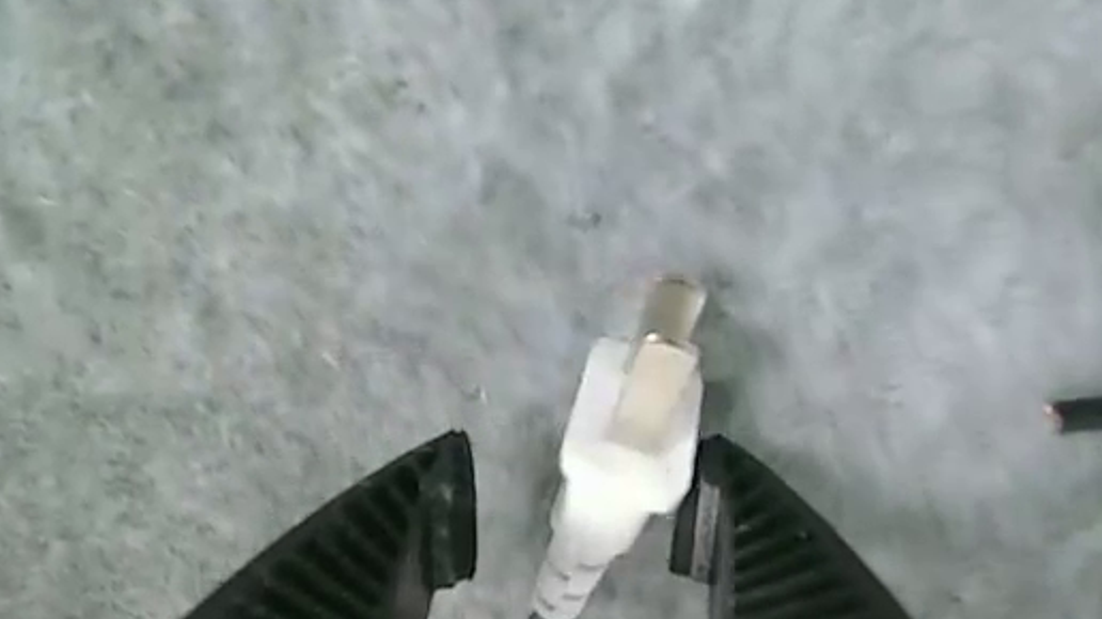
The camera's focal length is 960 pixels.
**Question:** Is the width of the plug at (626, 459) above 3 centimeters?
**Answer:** No

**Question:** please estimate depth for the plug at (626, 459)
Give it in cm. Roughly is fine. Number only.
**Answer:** 11

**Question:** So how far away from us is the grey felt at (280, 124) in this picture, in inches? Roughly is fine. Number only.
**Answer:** 5

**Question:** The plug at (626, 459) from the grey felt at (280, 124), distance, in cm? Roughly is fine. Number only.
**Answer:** 6

